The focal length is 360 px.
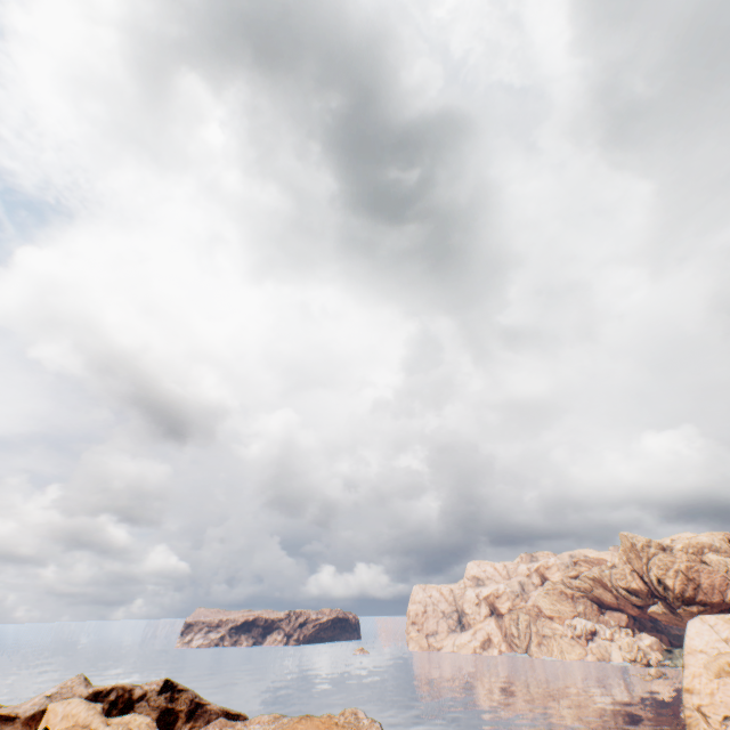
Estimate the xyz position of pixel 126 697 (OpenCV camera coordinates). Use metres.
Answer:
(-40.75, 56.71, 62.25)

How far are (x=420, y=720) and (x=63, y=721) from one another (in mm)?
66279

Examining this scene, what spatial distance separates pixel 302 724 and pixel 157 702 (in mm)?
47141

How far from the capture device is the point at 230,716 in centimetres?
7200

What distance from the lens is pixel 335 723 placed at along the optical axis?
38406 millimetres

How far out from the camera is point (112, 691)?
61.3 m

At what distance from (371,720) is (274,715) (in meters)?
14.0

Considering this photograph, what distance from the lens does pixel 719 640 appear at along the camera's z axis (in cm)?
6900

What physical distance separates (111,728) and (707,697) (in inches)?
3825

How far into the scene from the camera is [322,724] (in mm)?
37875

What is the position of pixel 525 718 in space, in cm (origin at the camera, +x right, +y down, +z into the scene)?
(3510, 7731, 7994)

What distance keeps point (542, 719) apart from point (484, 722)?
13569mm

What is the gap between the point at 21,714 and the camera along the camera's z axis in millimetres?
52188

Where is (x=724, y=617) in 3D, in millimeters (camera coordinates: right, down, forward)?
(69693, 48929, 70688)

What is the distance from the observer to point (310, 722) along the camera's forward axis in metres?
38.0

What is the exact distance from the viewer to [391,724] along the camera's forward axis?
2980 inches

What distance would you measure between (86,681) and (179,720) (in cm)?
1762

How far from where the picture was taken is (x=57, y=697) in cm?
5675
